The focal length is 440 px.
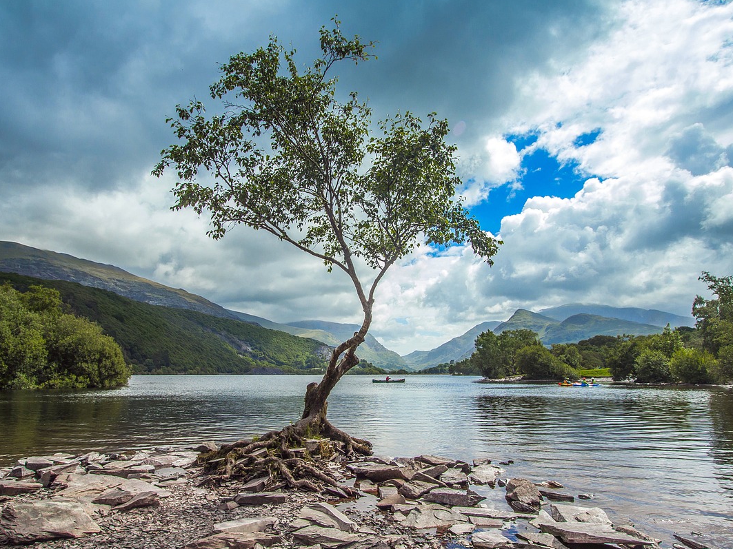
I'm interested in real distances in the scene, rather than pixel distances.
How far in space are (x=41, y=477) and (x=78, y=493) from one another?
2.83 m

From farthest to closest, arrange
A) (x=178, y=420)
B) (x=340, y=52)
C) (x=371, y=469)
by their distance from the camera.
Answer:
(x=178, y=420), (x=340, y=52), (x=371, y=469)

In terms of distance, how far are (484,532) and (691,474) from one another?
1421 centimetres

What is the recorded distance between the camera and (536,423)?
40887mm

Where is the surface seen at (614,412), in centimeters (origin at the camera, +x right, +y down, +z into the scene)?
(2868, 1605, 5153)

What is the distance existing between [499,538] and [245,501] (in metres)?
7.36

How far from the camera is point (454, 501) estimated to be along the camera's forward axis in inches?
546

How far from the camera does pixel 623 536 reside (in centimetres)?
1052

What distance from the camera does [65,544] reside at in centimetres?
949

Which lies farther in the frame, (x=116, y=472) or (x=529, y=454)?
(x=529, y=454)

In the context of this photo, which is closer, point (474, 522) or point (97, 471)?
point (474, 522)

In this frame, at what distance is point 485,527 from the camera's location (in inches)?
460

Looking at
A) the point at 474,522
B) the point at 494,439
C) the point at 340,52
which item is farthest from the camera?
the point at 494,439

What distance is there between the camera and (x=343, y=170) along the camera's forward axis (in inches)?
981

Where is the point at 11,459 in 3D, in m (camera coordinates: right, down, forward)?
(-17.57, 9.12, 21.58)

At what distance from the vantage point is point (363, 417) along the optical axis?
4855 cm

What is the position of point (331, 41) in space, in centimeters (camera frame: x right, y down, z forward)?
(-175, -1152, 2193)

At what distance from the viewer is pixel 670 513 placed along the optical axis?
13.9 metres

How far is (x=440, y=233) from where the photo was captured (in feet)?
78.7

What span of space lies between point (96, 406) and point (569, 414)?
57697mm

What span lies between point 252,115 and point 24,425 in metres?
31.7

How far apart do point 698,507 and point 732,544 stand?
362cm

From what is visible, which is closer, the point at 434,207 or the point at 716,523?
the point at 716,523
